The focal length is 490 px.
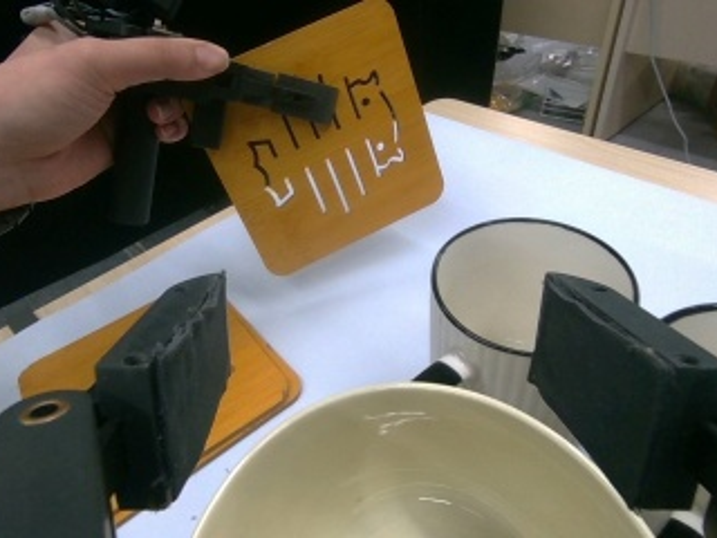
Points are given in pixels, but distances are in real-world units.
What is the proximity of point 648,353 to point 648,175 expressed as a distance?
475 mm

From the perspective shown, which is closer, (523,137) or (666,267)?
(666,267)

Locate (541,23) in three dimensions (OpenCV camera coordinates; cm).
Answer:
(62.8, -84.7, 170.0)

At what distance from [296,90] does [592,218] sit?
0.257 meters

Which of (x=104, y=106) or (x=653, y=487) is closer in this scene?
(x=653, y=487)

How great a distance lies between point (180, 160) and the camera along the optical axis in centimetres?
124.6

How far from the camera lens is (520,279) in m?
0.260

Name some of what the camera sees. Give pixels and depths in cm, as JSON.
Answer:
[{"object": "trivet", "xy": [334, 158], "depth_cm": 32.1}]

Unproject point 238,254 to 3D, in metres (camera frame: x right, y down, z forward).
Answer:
(-0.101, -0.012, 0.406)

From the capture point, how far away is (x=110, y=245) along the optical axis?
4.121 ft

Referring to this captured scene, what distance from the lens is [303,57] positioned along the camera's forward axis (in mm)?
291

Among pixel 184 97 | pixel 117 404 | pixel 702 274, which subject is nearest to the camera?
pixel 117 404

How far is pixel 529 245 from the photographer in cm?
25.1

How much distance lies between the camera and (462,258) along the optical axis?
24.7 centimetres

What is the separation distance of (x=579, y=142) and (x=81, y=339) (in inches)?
20.08

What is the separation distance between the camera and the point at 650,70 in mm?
1720

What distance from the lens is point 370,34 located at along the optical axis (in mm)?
299

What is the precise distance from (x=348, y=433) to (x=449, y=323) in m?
0.072
